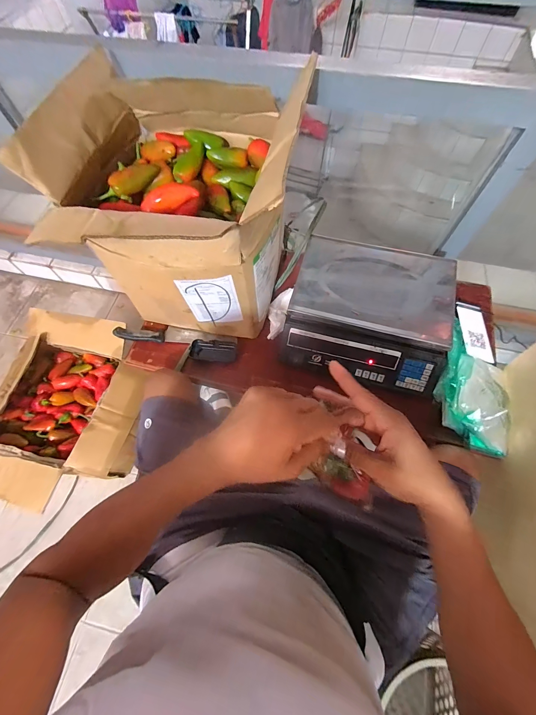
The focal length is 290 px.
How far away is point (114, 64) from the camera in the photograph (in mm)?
552

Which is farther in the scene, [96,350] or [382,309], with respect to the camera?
[96,350]

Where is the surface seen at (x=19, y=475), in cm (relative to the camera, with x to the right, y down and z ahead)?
(-61.9, 29.4, 71.1)

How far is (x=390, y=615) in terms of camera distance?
1.325 feet

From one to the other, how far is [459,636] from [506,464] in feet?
1.37

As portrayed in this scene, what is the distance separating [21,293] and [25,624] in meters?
1.64

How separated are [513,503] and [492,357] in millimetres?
314

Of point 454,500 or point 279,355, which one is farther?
point 279,355

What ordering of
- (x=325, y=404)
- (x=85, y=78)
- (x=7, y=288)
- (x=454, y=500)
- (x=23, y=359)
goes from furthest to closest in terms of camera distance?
(x=7, y=288) > (x=23, y=359) > (x=85, y=78) > (x=325, y=404) > (x=454, y=500)

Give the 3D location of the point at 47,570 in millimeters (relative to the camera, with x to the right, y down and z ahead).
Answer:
(-219, 212, 283)

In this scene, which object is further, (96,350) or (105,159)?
(96,350)

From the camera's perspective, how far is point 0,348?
49.40 inches

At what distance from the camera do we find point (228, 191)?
55.6 centimetres

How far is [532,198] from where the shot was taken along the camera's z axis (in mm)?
1606

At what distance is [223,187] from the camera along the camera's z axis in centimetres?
55.3

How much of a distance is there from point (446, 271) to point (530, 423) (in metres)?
0.34

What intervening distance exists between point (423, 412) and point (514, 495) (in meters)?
0.20

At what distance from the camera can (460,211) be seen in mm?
675

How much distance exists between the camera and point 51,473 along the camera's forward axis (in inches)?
27.76

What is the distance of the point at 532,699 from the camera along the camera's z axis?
24.2 cm

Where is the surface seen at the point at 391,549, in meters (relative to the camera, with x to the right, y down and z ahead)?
(0.184, 0.287, 0.426)

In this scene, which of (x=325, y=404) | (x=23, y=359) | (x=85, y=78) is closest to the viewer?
(x=325, y=404)

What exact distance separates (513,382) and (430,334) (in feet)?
0.66
